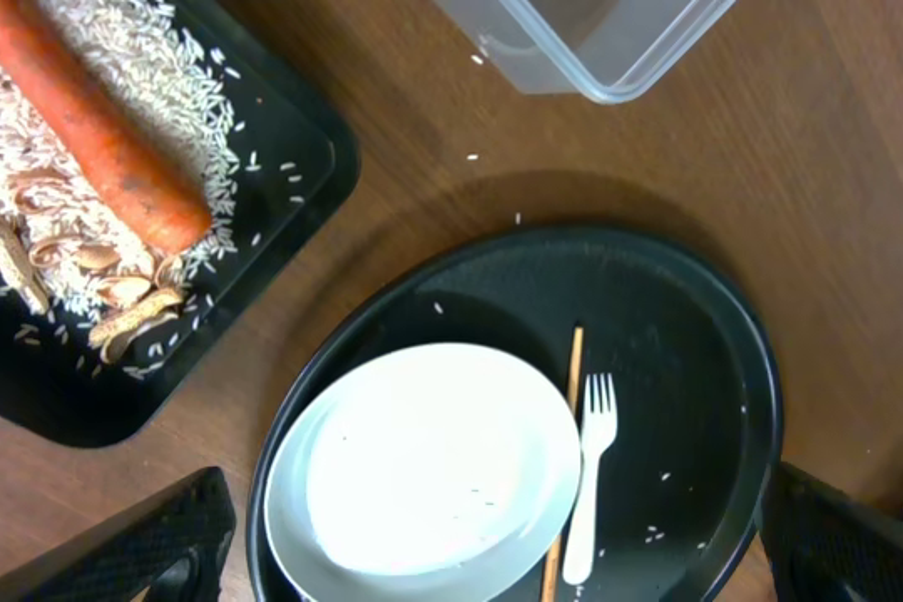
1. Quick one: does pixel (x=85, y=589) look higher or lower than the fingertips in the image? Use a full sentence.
In the image, pixel (x=85, y=589) appears lower than the fingertips.
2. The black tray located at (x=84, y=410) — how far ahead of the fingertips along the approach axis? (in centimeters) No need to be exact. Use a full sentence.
The approach-axis offset between the TCP and the black tray located at (x=84, y=410) is 14 cm.
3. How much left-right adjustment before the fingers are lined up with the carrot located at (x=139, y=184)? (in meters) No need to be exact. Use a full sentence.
The arm's lateral step to align the jaws with the carrot located at (x=139, y=184) is 0.15 m left.
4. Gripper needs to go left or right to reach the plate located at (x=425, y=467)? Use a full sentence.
For alignment with the plate located at (x=425, y=467), the direction of travel is left.
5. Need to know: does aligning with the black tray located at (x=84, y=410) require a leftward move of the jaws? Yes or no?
Yes.
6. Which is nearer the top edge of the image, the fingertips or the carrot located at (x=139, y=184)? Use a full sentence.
The carrot located at (x=139, y=184) is nearer the top of the image than the fingertips.
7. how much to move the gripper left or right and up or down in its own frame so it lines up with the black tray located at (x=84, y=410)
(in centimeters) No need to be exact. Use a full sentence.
The alignment correction needed for the black tray located at (x=84, y=410) in the gripper's own frame is 20 cm left and 9 cm down.
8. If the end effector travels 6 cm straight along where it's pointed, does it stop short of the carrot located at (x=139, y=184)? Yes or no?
Yes.
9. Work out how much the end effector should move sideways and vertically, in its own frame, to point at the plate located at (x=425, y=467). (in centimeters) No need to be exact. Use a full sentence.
The sideways and vertical offset from the gripper's axis to the plate located at (x=425, y=467) is 5 cm left and 17 cm down.
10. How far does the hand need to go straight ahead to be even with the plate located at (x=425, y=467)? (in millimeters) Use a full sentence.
Ignoring sideways offset, the plate located at (x=425, y=467) is ahead of the fingertips along the gripper's pointing direction by 183 mm.
